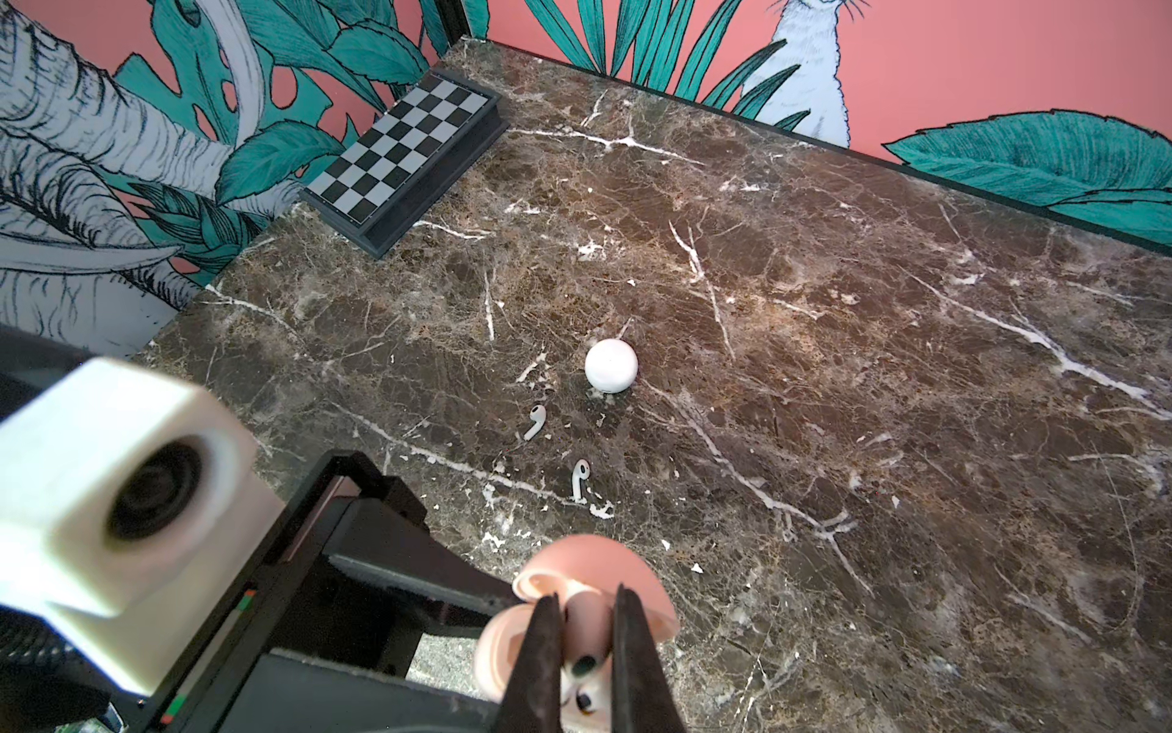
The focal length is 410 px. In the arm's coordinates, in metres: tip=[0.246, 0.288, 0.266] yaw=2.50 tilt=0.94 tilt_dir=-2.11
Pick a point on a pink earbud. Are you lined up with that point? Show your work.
Pink earbud: pixel (586, 625)
Going straight down, the gripper lands at: (576, 614)
Error right in the picture ≈ 0.004 m
Error up in the picture ≈ -0.002 m
Picture right, in the arm's axes = (cos(yaw), sin(yaw)) = (cos(2.50), sin(2.50)) = (-0.801, 0.598)
Picture up, in the arm's axes = (-sin(yaw), cos(yaw)) = (-0.598, -0.801)
Move = error right × picture right + error up × picture up = 0.004 × (-0.801, 0.598) + (-0.002) × (-0.598, -0.801) = (-0.002, 0.004) m
New position = tip + move = (0.246, 0.288) + (-0.002, 0.004) = (0.244, 0.292) m
Length of the move = √((-0.002)² + 0.004²) = 0.004 m
Lined up (within 0.02 m)? 0.004 < 0.02, so yes
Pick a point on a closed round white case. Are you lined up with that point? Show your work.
Closed round white case: pixel (611, 363)
Going straight down, the gripper lands at: (576, 614)
Error right in the picture ≈ 0.003 m
Error up in the picture ≈ 0.185 m
Picture right, in the arm's axes = (cos(yaw), sin(yaw)) = (cos(2.50), sin(2.50)) = (-0.801, 0.598)
Picture up, in the arm's axes = (-sin(yaw), cos(yaw)) = (-0.598, -0.801)
Move = error right × picture right + error up × picture up = 0.003 × (-0.801, 0.598) + 0.185 × (-0.598, -0.801) = (-0.113, -0.146) m
New position = tip + move = (0.246, 0.288) + (-0.113, -0.146) = (0.133, 0.142) m
Length of the move = √((-0.113)² + (-0.146)²) = 0.185 m
Lined up (within 0.02 m)? 0.185 ≥ 0.02, so no
